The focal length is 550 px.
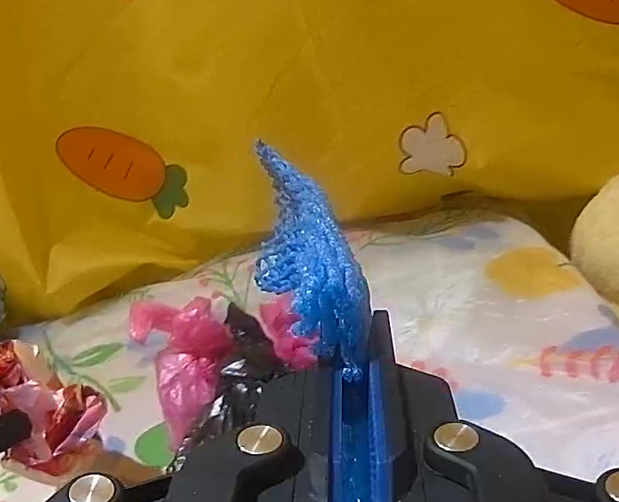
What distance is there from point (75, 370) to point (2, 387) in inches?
9.17

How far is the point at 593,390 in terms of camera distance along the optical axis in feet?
0.95

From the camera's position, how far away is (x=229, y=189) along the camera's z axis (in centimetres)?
57.1

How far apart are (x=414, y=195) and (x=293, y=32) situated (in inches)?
7.73

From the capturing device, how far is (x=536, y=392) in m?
0.31

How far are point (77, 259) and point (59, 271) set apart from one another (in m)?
0.03

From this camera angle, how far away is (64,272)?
57.4 cm

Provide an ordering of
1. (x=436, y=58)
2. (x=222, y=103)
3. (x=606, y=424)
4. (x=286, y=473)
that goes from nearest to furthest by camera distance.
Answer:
(x=286, y=473)
(x=606, y=424)
(x=436, y=58)
(x=222, y=103)

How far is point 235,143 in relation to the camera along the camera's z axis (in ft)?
1.72

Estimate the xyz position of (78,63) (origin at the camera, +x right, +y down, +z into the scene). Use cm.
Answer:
(-26.5, -20.5, 55.6)

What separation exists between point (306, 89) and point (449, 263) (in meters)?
0.20

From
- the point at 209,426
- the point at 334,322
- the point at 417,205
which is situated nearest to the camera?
the point at 334,322

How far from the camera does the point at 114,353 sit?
516mm

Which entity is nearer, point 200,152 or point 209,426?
point 209,426

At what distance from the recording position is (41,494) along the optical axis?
1.120ft

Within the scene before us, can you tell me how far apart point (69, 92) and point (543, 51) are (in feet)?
1.70

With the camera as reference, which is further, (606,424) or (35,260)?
(35,260)

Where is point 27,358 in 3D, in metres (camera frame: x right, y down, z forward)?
(-0.172, 0.068, 0.299)

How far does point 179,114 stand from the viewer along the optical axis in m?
0.55

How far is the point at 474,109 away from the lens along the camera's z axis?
0.48 m

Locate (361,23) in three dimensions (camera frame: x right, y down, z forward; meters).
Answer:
(0.042, -0.190, 0.430)

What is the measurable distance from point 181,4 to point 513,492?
0.50m
